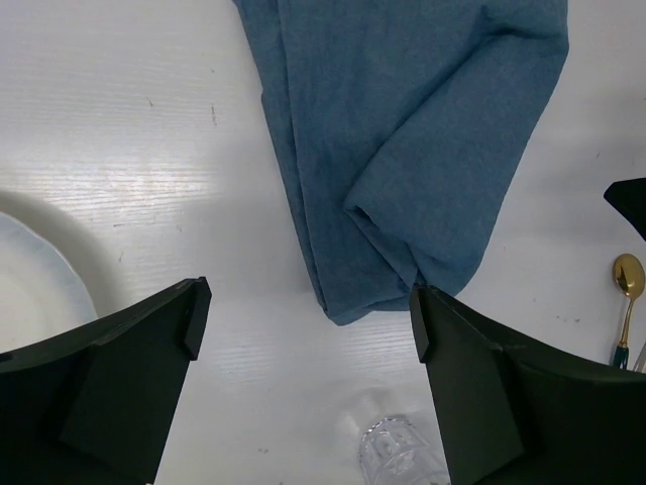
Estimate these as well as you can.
left/right distance from the fingertips to the cloth @ (405, 105)
In m, please. Roughly is fine. Return JSON. Count right as positive. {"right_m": 0.07}
left/right distance from the fingertips to the spoon @ (629, 275)
In m, please. Roughly is fine. Return JSON. Count right as positive. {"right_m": 0.33}
left/right distance from the fingertips to the plate @ (45, 302)
In m, please. Roughly is fine. Return JSON. Count right as positive. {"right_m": -0.20}
How far forward, along the gripper's axis, is the spoon @ (629, 275) from the tips of the jaws (m)? Roughly is fine. Return JSON. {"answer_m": 0.17}
In the approach direction, what's the distance between the fingertips and the plate @ (45, 302) (m)? Roughly is fine. Return JSON. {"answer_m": 0.07}
